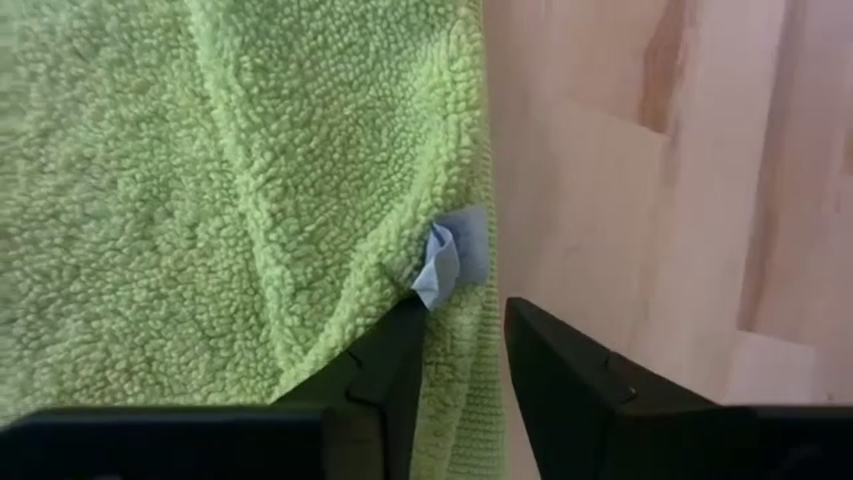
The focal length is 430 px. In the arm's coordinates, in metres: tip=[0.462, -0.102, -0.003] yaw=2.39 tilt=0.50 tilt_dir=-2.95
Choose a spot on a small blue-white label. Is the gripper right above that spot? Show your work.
Small blue-white label: pixel (439, 263)
Where the gripper would land: (469, 319)
Error right in the picture ≈ -0.011 m
Error up in the picture ≈ 0.015 m
Picture right, in the arm's axes = (cos(yaw), sin(yaw)) = (cos(2.39), sin(2.39)) = (-0.731, 0.683)
Picture up, in the arm's axes = (-sin(yaw), cos(yaw)) = (-0.683, -0.731)
Move = error right * picture right + error up * picture up = -0.011 * (-0.731, 0.683) + 0.015 * (-0.683, -0.731) = (-0.002, -0.018) m
Goal = tip + move = (0.462, -0.102) + (-0.002, -0.018) = (0.460, -0.120) m
Distance to move = sqrt((-0.002)^2 + (-0.018)^2) = 0.018 m
Lined up (within 0.02 m)? 0.018 < 0.02, so yes
